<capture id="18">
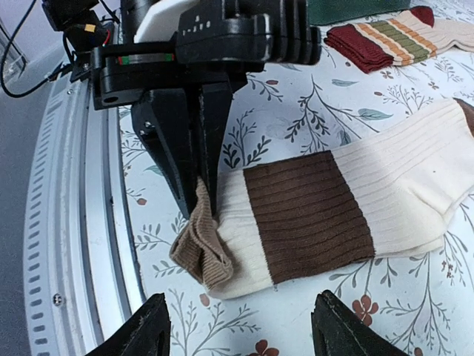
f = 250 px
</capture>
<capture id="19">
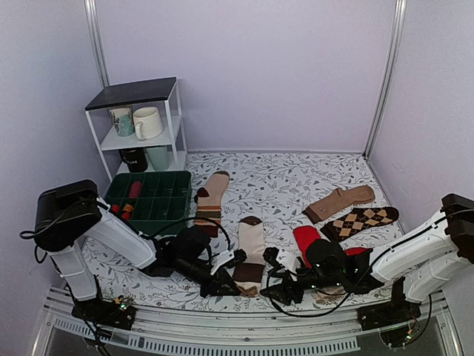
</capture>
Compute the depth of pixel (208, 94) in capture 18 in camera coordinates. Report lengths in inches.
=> ~5.1 inches.
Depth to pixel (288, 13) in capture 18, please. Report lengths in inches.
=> ~2.3 inches.
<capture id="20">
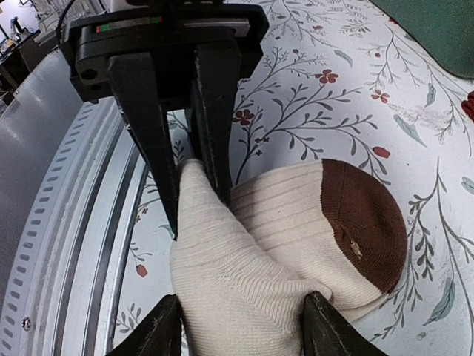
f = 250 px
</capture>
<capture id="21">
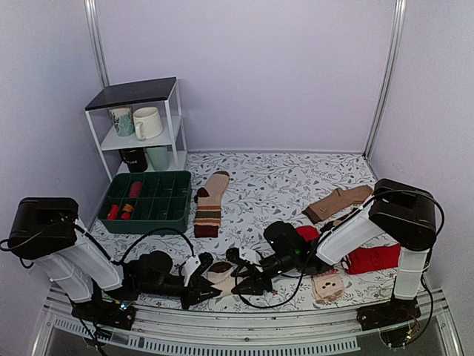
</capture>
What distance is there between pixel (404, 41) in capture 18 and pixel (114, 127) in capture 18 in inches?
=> ~13.4 inches.
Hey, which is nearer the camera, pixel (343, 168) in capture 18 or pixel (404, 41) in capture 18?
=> Pixel (343, 168) in capture 18.
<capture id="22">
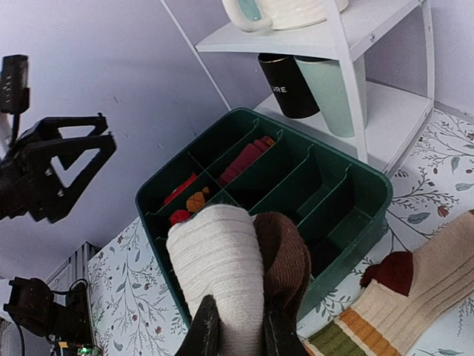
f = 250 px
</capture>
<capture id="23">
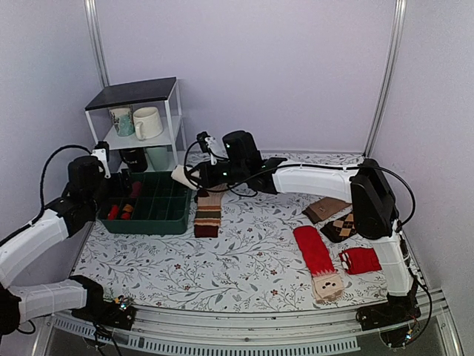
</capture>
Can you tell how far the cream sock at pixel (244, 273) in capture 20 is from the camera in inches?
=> ~3.4 inches.
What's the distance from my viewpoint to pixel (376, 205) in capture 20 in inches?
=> ~3.9 inches.
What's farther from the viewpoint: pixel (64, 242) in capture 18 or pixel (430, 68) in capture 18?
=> Pixel (430, 68) in capture 18.
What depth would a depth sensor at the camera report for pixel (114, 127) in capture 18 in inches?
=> ~9.2 inches.
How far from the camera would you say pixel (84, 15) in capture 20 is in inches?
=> ~21.3 inches.
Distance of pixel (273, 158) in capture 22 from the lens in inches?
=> ~13.9 inches.
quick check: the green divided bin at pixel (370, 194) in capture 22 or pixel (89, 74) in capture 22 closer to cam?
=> The green divided bin at pixel (370, 194) in capture 22.
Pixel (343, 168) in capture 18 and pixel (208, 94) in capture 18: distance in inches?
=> ~4.1 inches.
